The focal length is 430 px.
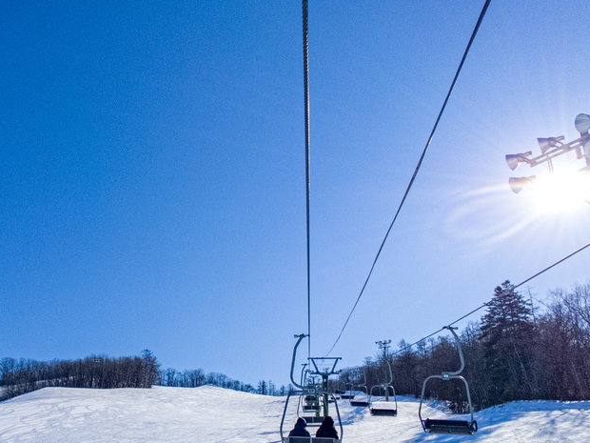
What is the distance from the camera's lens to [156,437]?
60.7 ft

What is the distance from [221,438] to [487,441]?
11.4 meters

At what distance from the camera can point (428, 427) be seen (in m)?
13.7

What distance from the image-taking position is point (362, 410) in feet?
135

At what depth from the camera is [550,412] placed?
23.5 meters

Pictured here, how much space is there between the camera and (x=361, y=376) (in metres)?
75.5

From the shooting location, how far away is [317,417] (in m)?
12.9

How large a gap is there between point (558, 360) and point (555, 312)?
5.05 meters

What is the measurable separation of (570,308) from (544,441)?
1093 inches

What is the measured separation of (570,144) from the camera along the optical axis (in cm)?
753

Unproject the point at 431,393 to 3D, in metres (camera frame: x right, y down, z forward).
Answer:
(14.58, 20.72, 51.22)

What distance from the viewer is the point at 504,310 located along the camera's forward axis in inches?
1650

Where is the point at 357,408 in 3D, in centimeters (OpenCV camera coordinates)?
(570, 1959, 4323)

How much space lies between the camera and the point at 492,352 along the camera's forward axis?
41122 millimetres

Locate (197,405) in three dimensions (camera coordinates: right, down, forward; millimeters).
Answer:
(-10338, 19483, 40476)
